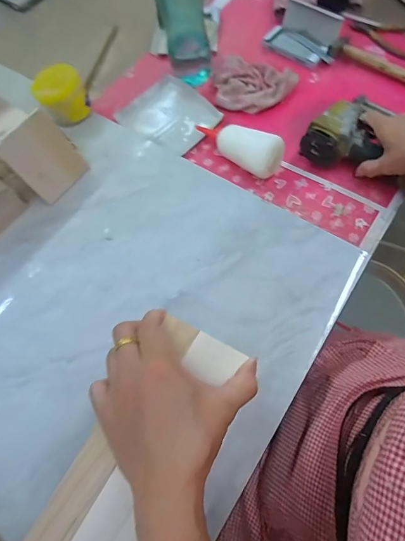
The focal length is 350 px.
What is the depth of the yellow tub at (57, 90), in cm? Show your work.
Endpoints: (49, 65), (78, 124)
Actual size ~ 10.8 cm
Size in pixels = sqrt((78 - 49)**2 + (124 - 65)**2) = 66 px
Distance = focal length * actual size / size in pixels = 350 * 10.8 / 66 = 57.3 cm
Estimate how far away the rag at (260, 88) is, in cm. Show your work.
Endpoints: (213, 70), (292, 90)
Actual size ~ 14.8 cm
Size in pixels = sqrt((292 - 213)**2 + (90 - 70)**2) = 81 px
Distance = focal length * actual size / size in pixels = 350 * 14.8 / 81 = 64.0 cm
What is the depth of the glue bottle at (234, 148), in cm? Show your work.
Endpoints: (195, 127), (284, 150)
Actual size ~ 14.5 cm
Size in pixels = sqrt((284 - 195)**2 + (150 - 127)**2) = 92 px
Distance = focal length * actual size / size in pixels = 350 * 14.5 / 92 = 55.2 cm
